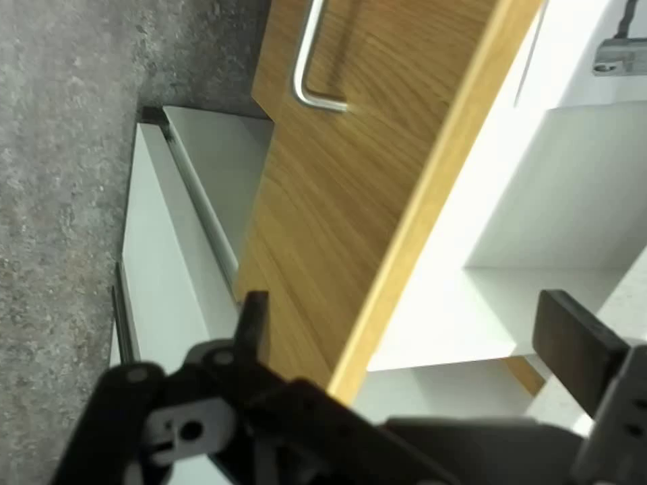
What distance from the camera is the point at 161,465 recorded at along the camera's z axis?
4.29 inches

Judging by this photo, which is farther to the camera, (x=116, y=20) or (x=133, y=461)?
(x=116, y=20)

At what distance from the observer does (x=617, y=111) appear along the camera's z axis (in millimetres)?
385

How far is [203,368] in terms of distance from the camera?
0.111 m

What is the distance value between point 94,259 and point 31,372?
374 mm

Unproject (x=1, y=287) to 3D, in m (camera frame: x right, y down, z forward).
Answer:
(-0.698, 0.097, 1.047)

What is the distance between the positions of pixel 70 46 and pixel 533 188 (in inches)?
31.88

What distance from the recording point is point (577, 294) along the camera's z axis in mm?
444

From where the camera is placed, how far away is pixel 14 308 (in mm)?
1086

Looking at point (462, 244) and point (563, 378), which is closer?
point (563, 378)

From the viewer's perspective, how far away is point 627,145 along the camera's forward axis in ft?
1.340

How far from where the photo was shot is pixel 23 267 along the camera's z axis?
3.409ft

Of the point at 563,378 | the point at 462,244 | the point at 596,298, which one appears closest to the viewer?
the point at 563,378

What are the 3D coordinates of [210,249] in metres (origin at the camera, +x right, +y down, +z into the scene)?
(-0.130, 0.008, 0.563)

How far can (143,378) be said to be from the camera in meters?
0.105

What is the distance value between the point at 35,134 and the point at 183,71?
0.983 feet

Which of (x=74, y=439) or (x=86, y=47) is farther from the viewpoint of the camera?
(x=86, y=47)

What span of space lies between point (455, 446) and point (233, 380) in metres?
0.047

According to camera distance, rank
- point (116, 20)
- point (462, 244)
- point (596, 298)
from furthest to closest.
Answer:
1. point (116, 20)
2. point (596, 298)
3. point (462, 244)

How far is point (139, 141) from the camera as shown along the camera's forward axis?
818mm

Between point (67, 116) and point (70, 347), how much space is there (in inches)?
23.40

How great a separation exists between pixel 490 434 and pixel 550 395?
268 millimetres

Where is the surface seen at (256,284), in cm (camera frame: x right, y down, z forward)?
(-5.5, 3.5, 40.4)
